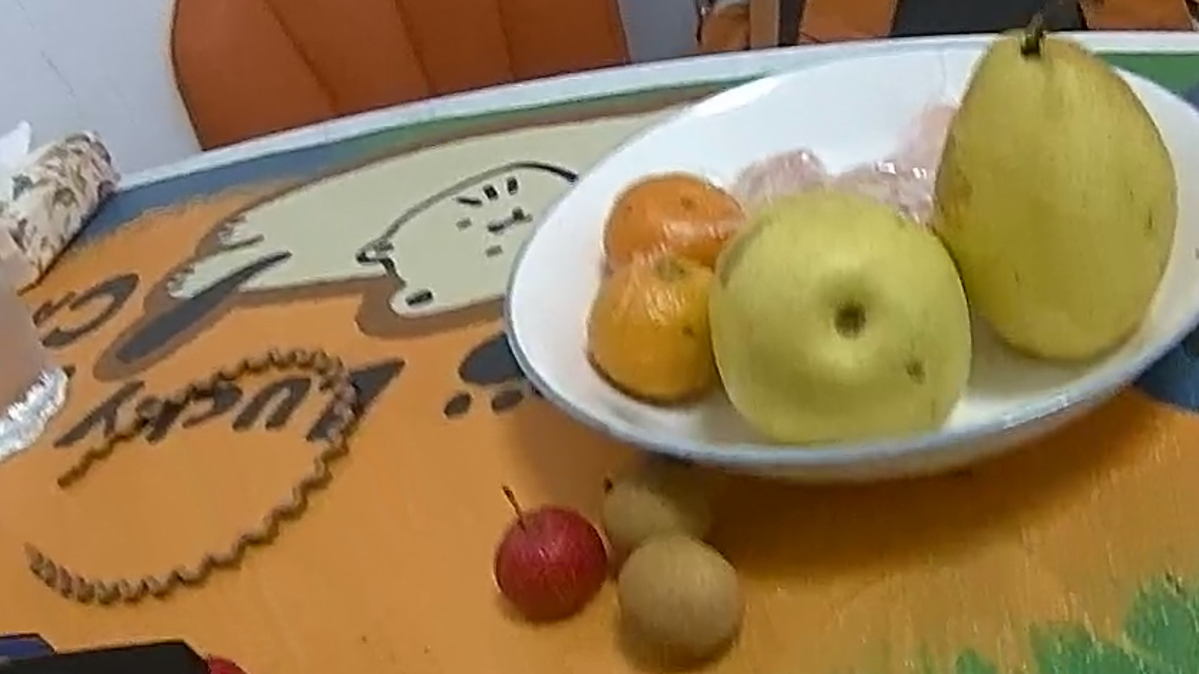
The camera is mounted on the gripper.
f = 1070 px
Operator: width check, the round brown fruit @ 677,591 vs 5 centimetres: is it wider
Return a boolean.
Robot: false
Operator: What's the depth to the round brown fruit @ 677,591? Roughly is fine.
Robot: 23 centimetres
